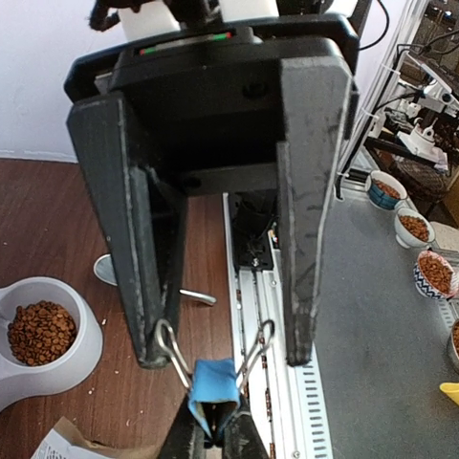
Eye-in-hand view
**Question:** Robot, how far forward along the tool axis is the kibble near x=43, y=329 from your fingertips (millimeters)?
**Answer:** Still 217mm.

**Question:** How far is the kibble near x=43, y=329 displaced sideways from the gripper fingers (millimeters)?
**Answer:** Best guess: 215mm left.

